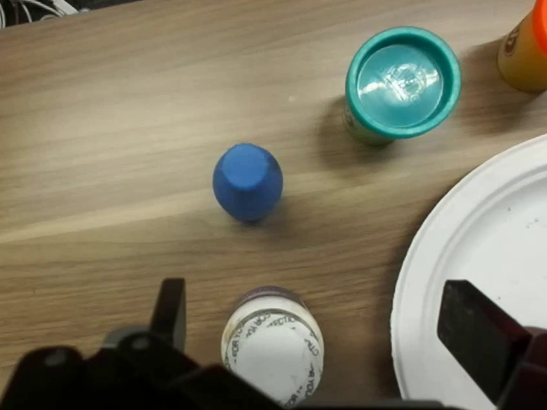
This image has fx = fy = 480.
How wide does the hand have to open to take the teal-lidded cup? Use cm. 5.1 cm.
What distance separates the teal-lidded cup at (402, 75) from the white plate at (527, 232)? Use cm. 12.0 cm.
